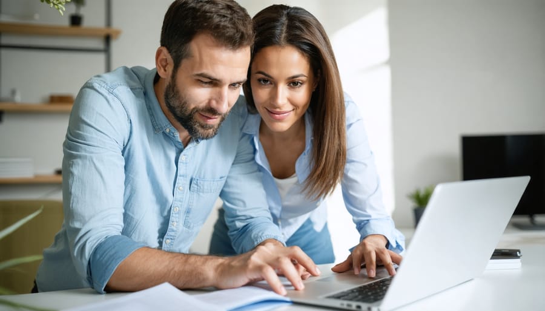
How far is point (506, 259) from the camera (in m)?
1.21
